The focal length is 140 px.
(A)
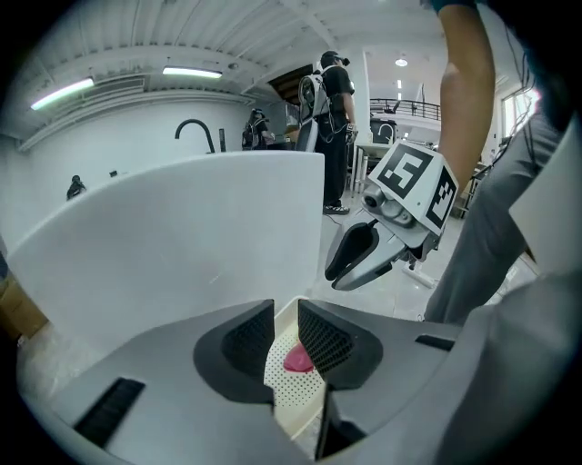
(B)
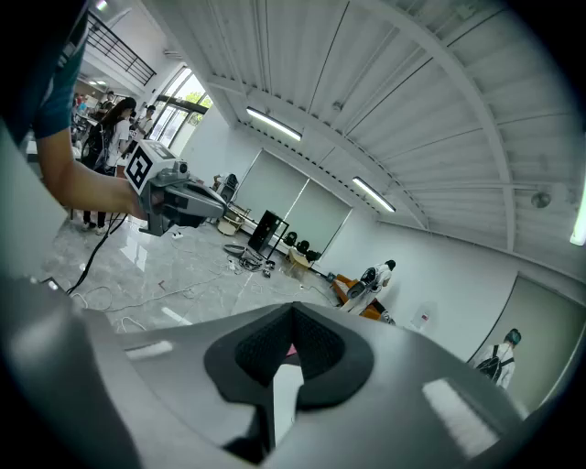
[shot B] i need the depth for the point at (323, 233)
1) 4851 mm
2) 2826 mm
1) 4851 mm
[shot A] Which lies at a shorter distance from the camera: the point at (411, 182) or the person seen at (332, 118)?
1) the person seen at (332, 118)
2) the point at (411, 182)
2) the point at (411, 182)
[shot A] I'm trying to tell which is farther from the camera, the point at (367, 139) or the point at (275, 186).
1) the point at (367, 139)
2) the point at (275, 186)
1) the point at (367, 139)
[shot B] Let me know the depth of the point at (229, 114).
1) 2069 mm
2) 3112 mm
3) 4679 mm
2) 3112 mm
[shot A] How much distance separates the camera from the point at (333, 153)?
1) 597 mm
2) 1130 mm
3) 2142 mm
2) 1130 mm
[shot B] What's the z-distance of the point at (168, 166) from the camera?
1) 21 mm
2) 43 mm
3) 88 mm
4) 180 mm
4) 180 mm
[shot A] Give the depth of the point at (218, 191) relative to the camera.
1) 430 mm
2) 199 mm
2) 199 mm
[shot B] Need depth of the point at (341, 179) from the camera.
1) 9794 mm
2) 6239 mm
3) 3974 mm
3) 3974 mm
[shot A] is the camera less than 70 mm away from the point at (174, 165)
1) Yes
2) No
2) No
